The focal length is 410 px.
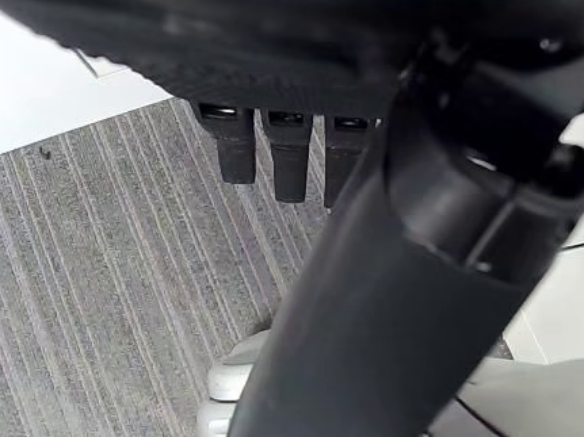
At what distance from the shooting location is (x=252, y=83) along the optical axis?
0.224 feet

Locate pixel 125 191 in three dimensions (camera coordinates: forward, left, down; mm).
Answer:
(631, 233, -39)

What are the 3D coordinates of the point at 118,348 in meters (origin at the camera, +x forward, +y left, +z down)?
(0.603, 0.229, 0.175)

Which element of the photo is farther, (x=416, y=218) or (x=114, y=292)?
(x=114, y=292)

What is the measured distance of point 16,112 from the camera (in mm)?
575

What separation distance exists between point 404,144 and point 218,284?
1.892 feet

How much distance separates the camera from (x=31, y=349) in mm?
614

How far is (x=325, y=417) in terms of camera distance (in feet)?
0.21

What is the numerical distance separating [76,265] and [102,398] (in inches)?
7.13

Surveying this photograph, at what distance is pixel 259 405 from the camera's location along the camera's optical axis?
0.07m

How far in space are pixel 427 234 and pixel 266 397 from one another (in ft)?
0.13

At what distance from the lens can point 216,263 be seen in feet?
2.00

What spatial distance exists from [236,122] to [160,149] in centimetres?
55.1

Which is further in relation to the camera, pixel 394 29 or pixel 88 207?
pixel 88 207

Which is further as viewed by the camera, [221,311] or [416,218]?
[221,311]

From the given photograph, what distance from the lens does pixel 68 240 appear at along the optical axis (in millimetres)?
627

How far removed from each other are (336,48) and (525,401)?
73 millimetres

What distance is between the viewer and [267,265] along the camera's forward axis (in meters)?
0.60

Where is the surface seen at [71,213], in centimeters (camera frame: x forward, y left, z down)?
(63.2, 30.3, -0.8)

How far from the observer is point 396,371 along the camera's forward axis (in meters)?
0.06

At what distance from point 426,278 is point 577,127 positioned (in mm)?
297
